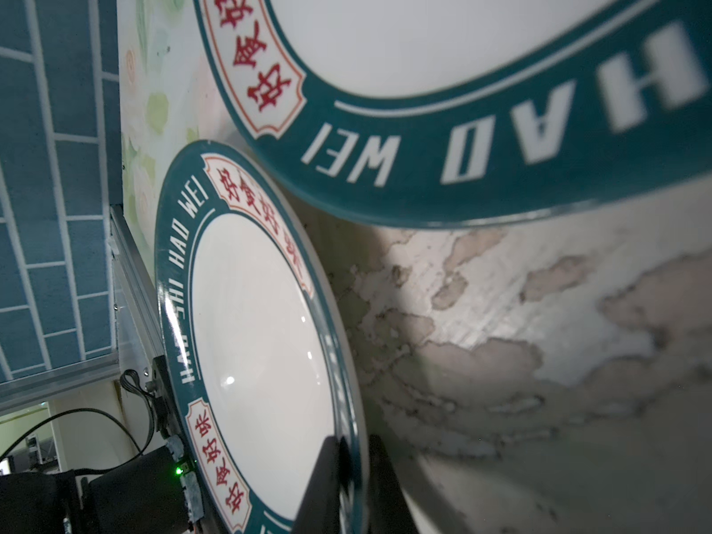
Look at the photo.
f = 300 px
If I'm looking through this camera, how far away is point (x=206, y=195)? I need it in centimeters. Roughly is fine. Maybe 13cm.
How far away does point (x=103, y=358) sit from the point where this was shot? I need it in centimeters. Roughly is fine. It's about 50cm away.
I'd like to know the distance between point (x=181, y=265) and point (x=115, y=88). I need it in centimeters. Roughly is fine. Roughly 26cm in a straight line.
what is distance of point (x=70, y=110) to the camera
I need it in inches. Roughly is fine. About 12in from the camera.
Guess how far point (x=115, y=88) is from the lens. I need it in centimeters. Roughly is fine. The depth is 30cm.
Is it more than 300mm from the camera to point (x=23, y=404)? Yes
